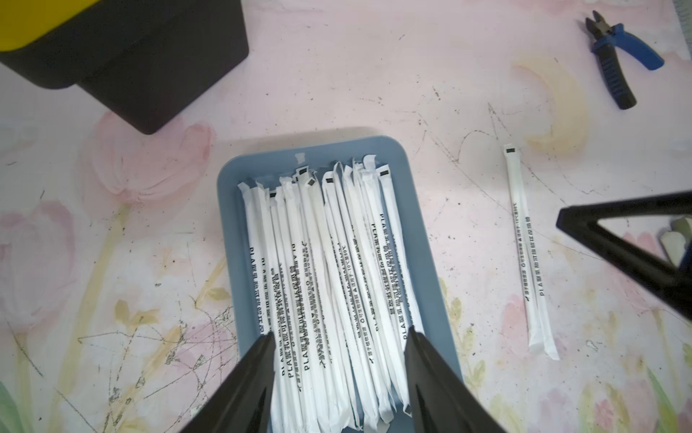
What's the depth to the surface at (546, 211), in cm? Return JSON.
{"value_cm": 31.0}

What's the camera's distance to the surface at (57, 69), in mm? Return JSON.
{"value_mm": 143}

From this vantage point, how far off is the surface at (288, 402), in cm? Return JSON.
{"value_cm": 22.3}

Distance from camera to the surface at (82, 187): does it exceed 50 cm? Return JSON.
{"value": false}

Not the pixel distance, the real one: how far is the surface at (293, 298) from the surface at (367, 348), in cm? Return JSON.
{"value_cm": 8.7}

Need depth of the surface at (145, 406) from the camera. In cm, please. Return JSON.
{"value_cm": 20.9}

